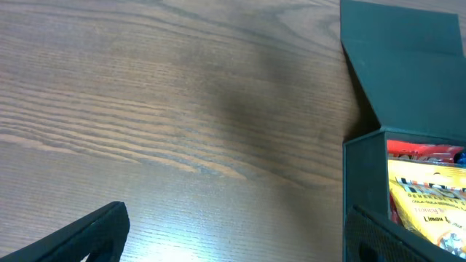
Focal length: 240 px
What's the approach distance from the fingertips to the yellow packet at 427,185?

Approximately 0.130 m.

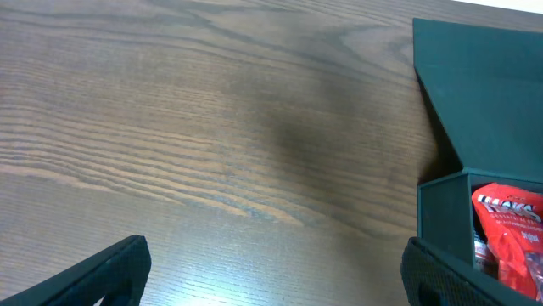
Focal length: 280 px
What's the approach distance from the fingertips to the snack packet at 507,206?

Approximately 0.150 m.

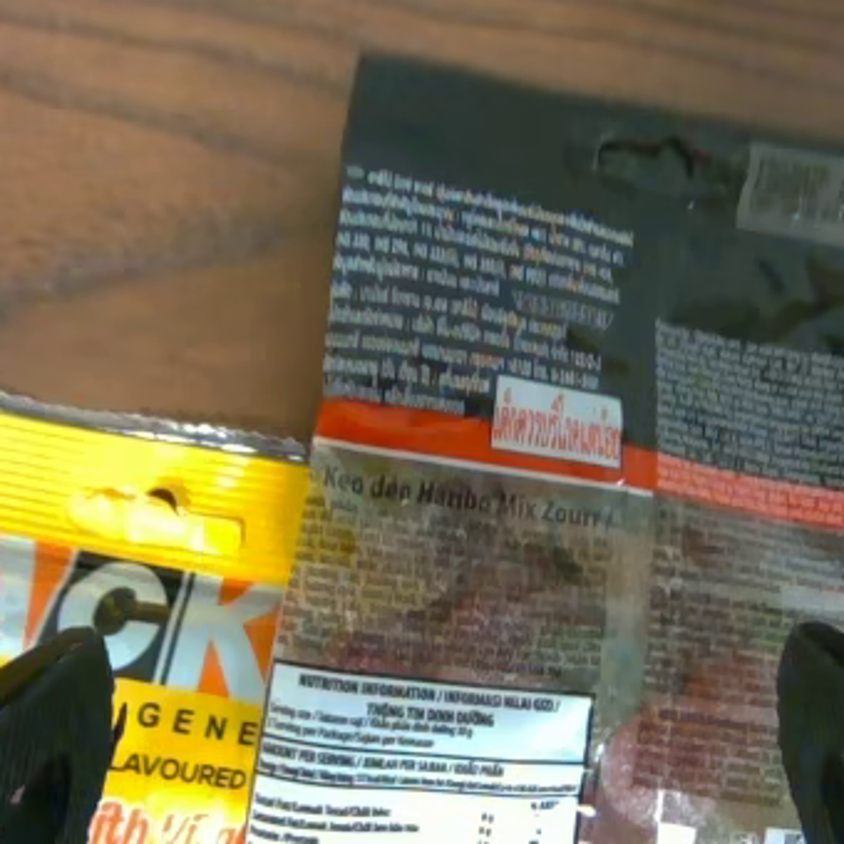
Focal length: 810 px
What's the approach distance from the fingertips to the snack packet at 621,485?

Approximately 0.045 m.

